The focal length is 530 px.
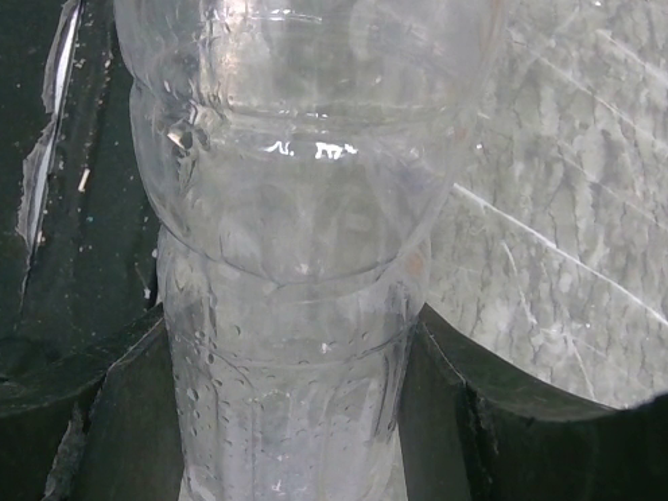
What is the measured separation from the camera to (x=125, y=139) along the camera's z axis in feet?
0.854

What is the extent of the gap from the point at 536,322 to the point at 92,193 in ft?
0.776

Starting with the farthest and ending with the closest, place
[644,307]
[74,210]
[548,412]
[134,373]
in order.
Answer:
[644,307] → [74,210] → [134,373] → [548,412]

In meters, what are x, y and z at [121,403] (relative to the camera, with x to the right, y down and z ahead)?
(-0.034, 0.025, 0.085)

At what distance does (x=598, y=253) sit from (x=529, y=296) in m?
0.042

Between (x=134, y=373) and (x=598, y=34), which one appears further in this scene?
(x=598, y=34)

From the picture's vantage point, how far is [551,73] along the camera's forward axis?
272 millimetres

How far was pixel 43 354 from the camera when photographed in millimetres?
261

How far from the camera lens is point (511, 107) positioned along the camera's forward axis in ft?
0.892

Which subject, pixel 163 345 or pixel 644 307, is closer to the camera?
pixel 163 345

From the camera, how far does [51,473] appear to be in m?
0.063

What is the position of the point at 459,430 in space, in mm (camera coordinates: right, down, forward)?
(18, 26, 78)

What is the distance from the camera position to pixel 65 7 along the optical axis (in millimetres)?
252

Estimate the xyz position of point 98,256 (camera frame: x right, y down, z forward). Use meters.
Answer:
(-0.119, 0.003, 0.262)

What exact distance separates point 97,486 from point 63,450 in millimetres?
14

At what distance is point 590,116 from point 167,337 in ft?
0.819

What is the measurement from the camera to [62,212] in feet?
0.851

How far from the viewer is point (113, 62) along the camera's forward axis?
25.7 centimetres

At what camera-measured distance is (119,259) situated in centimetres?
26.3

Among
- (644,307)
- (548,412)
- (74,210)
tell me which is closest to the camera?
(548,412)

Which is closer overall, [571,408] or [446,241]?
[571,408]

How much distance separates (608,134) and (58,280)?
0.291 m

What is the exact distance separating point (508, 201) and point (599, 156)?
5.3 centimetres
